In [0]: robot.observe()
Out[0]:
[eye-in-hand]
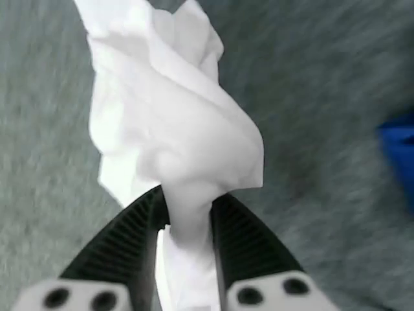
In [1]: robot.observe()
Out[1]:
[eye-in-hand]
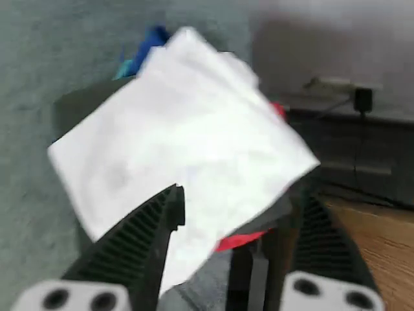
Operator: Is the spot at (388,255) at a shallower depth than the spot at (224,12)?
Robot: yes
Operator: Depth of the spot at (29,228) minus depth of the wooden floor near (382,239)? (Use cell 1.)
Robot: By about 2.6 inches.
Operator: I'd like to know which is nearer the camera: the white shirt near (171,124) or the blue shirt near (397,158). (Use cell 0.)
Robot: The white shirt is the nearer one.
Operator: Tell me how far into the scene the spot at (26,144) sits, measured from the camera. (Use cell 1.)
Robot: It's about 11.9 inches away.
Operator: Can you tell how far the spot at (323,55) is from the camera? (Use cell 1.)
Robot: Roughly 27.3 inches from the viewpoint.
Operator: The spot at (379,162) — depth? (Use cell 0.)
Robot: It's about 7.6 inches away.
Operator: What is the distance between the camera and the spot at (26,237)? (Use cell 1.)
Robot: The camera is 11.8 inches from the spot at (26,237).
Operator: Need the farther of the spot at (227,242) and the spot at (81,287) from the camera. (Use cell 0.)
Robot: The spot at (227,242) is the more distant one.
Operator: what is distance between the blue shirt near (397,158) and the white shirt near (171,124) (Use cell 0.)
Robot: approx 5.8 inches
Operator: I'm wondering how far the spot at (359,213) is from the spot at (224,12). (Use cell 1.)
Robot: approx 9.3 inches
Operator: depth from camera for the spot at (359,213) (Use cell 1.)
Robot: Its depth is about 10.5 inches.
